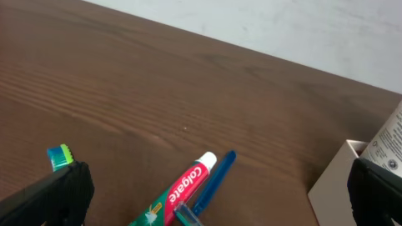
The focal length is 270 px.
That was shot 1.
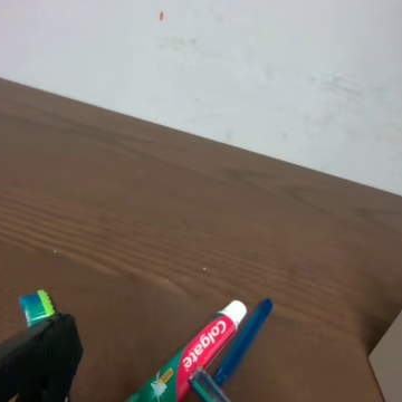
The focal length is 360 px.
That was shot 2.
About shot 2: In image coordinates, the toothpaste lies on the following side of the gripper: left.
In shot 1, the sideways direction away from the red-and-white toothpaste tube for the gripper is right.
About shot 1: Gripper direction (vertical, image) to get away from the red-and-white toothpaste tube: up.
